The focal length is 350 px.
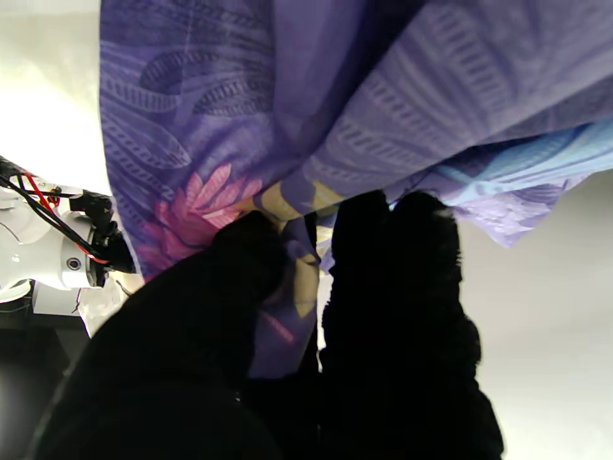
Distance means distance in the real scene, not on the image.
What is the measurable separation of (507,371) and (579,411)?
0.233 feet

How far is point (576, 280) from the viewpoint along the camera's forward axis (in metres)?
0.41

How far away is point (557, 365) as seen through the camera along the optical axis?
15.70 inches

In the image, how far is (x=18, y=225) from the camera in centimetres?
29.6

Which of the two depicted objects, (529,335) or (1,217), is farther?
(529,335)

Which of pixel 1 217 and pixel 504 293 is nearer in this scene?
pixel 1 217

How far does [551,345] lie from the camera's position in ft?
1.33

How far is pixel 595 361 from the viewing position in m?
0.38

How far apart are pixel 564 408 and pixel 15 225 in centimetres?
58.4

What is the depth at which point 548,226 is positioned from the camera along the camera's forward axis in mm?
452

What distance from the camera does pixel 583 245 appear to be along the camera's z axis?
0.42 metres

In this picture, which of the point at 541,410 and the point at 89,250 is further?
the point at 541,410

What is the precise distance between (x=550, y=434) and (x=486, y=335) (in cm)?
11.7

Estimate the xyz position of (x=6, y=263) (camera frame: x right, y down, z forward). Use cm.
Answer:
(-27.0, 3.0, 28.8)

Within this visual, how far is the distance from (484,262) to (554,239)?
0.262ft

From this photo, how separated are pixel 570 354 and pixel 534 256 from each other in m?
0.12

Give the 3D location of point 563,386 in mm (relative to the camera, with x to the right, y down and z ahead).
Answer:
(276, 169, 392)

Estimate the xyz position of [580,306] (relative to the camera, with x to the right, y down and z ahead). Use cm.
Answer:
(29.6, 8.4, 40.1)

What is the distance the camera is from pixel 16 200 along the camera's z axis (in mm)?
303

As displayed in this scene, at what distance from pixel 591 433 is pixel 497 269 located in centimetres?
19.2

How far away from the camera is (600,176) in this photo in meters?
0.44
